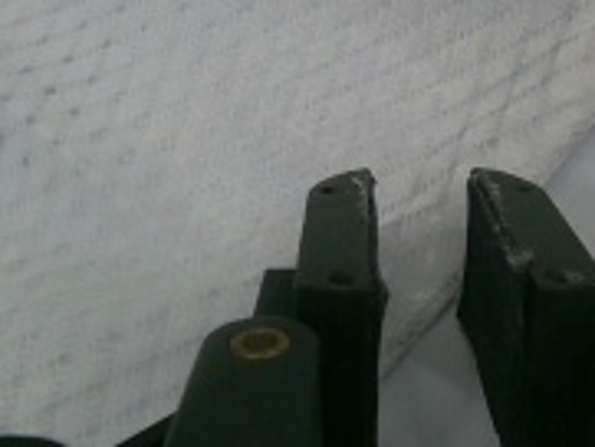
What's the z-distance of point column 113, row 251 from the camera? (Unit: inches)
Somewhere near 5.0 inches.
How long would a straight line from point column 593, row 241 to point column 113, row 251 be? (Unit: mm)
My estimate is 80 millimetres.
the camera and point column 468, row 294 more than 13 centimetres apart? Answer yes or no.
no
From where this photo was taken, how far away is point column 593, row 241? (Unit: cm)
Maybe 10.8 centimetres.
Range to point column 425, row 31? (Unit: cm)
The depth is 12.6 centimetres.
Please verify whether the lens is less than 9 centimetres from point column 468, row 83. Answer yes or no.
no
